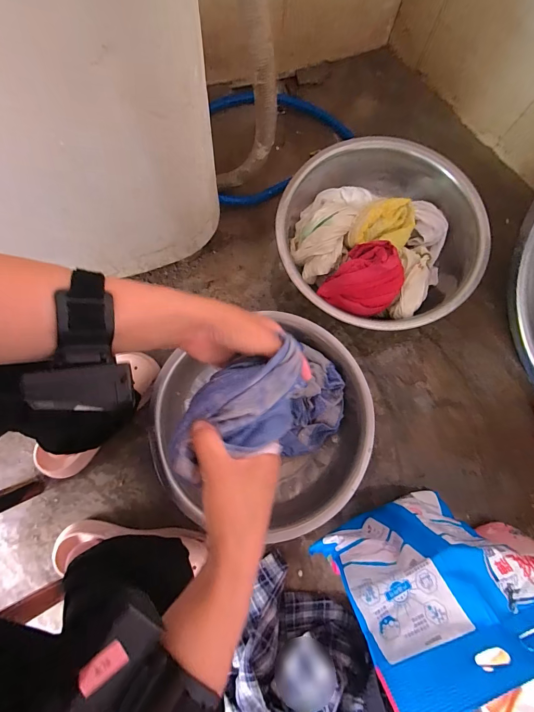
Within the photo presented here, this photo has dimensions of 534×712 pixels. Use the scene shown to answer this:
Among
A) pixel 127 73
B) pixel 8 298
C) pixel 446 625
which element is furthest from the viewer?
pixel 446 625

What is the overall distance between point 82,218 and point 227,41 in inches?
19.80

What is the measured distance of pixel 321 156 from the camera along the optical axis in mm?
618

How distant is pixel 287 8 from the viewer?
0.575 meters

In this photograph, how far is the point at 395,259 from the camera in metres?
0.547

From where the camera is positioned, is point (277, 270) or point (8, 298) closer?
point (8, 298)

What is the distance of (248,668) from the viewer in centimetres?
48.1

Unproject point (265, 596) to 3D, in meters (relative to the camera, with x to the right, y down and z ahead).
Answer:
(-0.003, 0.400, 0.556)

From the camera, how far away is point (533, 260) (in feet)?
1.906

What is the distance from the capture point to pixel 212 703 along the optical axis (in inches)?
7.70

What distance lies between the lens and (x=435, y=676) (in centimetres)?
32.9

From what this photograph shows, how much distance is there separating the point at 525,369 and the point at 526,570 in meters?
0.408

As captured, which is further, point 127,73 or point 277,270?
point 277,270

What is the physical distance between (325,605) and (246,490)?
466 mm

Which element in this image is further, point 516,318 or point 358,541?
point 516,318

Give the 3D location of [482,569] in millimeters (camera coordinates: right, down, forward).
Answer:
(258, 256, 401)

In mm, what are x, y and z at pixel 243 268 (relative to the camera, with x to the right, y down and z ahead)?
(-48, -183, 697)

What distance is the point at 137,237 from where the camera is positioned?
452 mm

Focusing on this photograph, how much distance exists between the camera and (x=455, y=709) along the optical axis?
30.5cm

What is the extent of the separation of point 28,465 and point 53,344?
1.702ft

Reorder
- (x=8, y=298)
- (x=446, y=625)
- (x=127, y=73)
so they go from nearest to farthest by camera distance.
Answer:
(x=8, y=298)
(x=127, y=73)
(x=446, y=625)

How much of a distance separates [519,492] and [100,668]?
708mm

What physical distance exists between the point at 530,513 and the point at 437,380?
0.920ft
